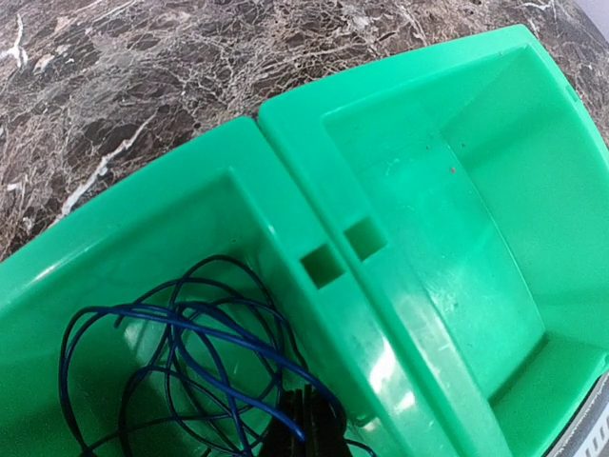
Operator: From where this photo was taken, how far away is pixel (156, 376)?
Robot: Approx. 11.3cm.
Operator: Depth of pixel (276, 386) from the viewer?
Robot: Approx. 11.9cm.
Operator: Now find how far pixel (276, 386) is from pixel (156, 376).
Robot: Approx. 4.8cm.
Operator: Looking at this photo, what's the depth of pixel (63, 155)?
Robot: Approx. 13.3cm.
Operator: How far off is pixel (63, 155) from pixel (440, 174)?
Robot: Approx. 19.3cm.
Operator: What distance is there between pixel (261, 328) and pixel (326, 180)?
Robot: Approx. 8.2cm.
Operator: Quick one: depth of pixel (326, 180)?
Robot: Approx. 6.3cm.
